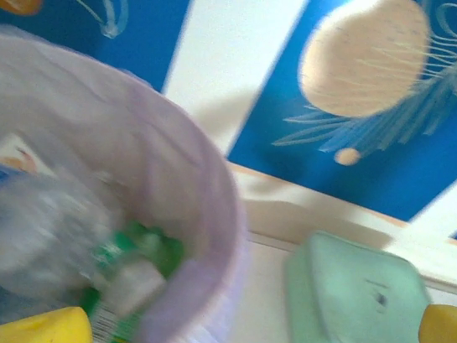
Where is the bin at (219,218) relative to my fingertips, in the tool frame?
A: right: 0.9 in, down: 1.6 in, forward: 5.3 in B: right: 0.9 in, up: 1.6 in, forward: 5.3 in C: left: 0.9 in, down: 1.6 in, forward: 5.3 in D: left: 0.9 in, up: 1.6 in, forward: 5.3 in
C
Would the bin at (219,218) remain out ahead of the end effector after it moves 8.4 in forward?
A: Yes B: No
B
